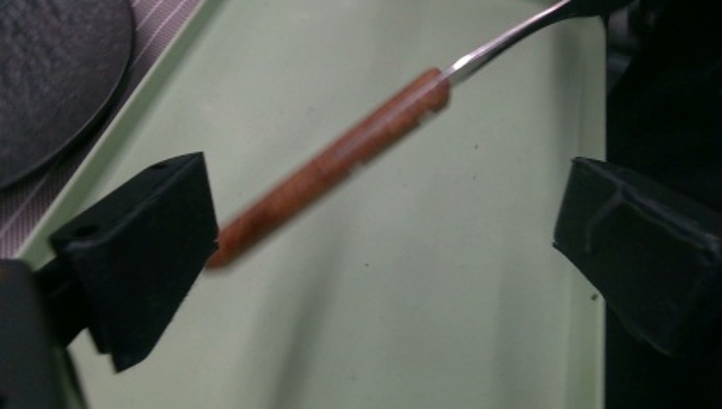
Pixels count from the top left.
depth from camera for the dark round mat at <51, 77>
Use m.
0.206 m
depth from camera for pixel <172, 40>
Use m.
0.220 m
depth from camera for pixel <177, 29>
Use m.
0.237 m
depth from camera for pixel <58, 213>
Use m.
0.173 m
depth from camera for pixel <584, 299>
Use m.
0.192 m
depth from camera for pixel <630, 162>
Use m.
0.240 m
